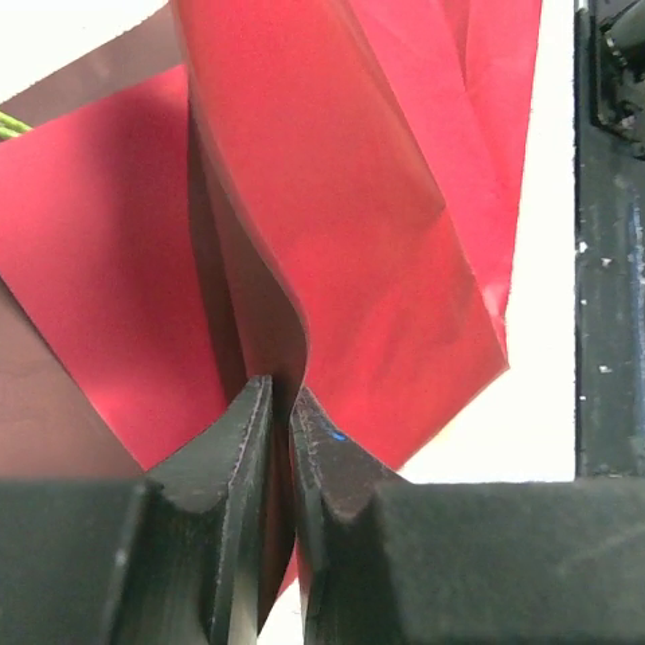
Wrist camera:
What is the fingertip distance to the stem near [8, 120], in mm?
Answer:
199
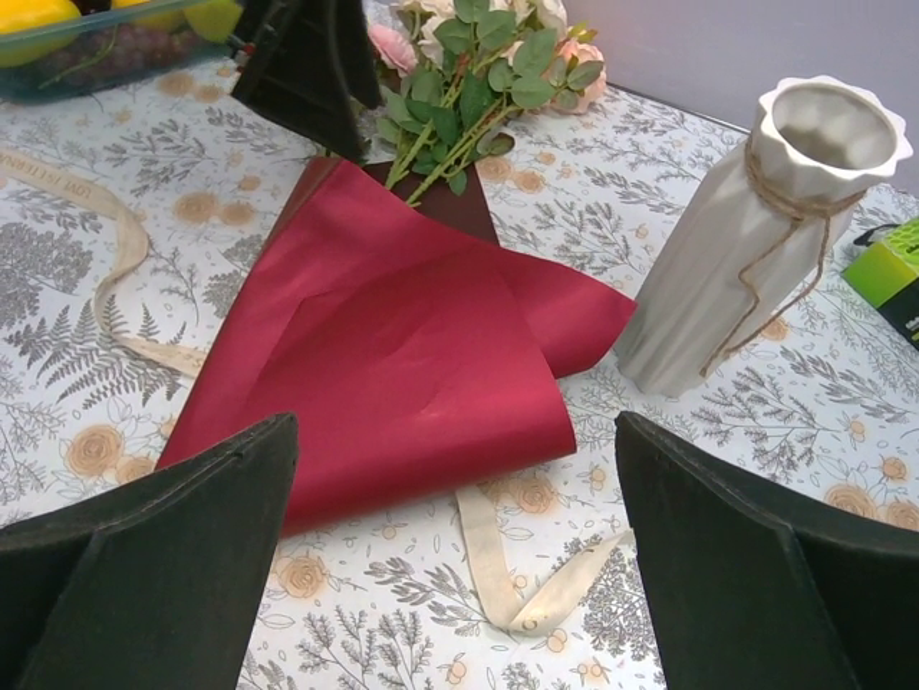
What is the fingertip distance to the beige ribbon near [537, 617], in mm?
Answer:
274
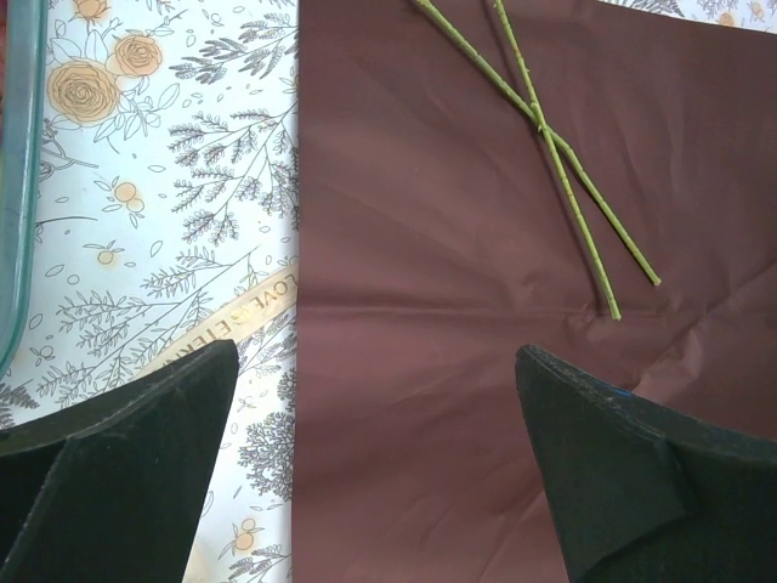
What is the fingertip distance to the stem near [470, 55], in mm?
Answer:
302
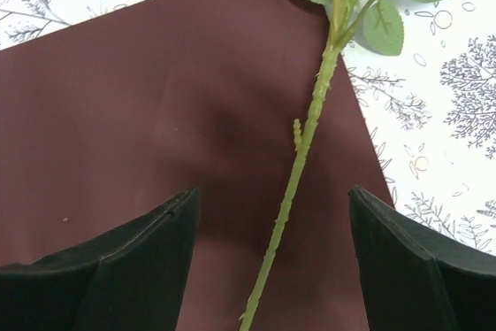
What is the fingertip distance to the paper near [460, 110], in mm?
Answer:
104
